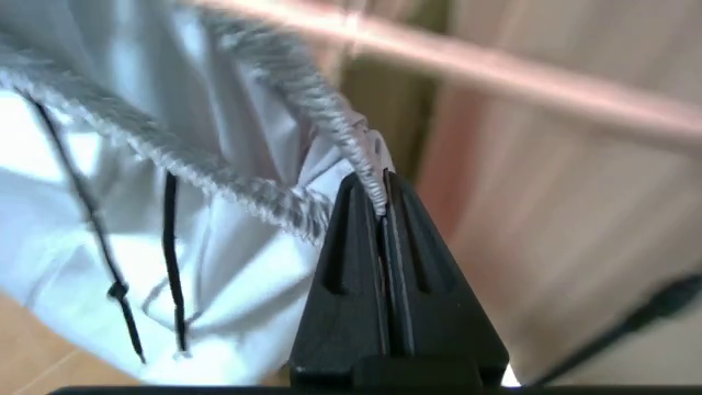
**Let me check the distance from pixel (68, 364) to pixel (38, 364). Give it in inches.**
2.8 inches or so.

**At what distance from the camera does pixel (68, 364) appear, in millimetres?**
Somewhere near 932 millimetres.

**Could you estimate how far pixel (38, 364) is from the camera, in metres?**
0.924 metres.

